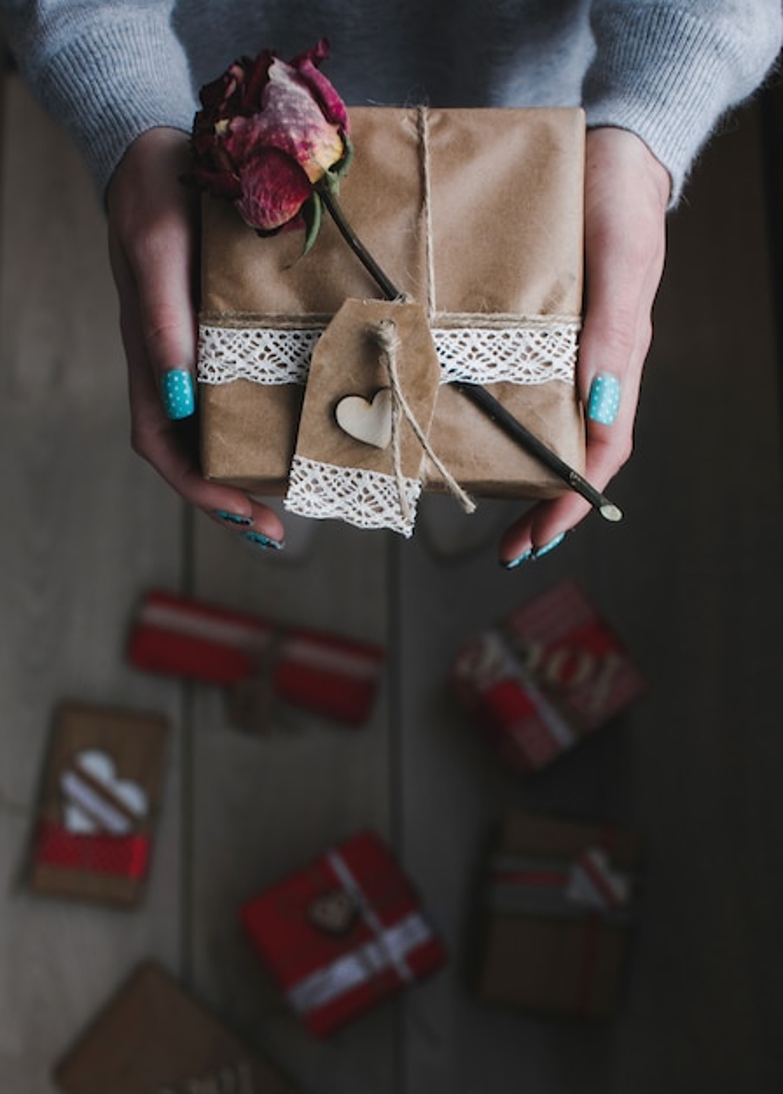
The estimated depth of the twine string at column 427, row 207 from the camera is 734 mm.
The direct distance between the white ribbon on red box at column 256, row 638 and the white lace ribbon at column 451, row 346 works out to 645 mm.
From the viewpoint of this photo, the white lace ribbon at column 451, row 346 is 731 mm away.
The point at column 591, row 231 sits 764 mm from the camera.
Of the white ribbon on red box at column 256, row 638 and the wrapped present at column 444, row 317, the camera is farther from the white ribbon on red box.
